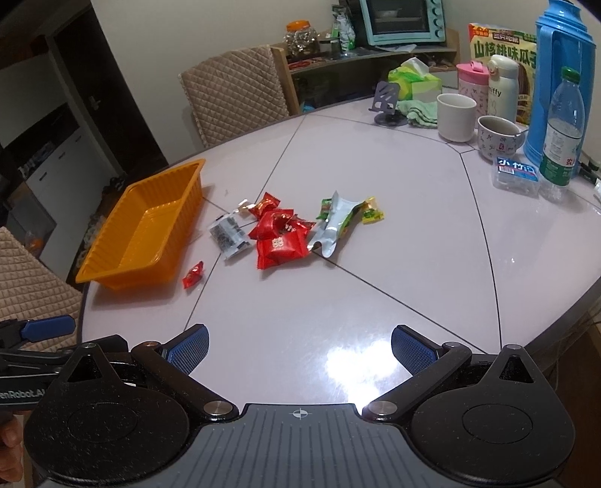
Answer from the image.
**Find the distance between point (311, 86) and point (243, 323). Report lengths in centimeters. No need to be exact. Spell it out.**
one hundred forty-four centimetres

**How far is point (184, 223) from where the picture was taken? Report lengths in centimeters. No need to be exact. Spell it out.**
forty-five centimetres

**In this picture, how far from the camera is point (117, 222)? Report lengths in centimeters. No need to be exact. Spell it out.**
forty-nine centimetres

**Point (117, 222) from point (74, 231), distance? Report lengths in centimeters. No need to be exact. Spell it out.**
two hundred fifteen centimetres

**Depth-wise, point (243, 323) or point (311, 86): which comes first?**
point (243, 323)

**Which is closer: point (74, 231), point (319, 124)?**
point (319, 124)

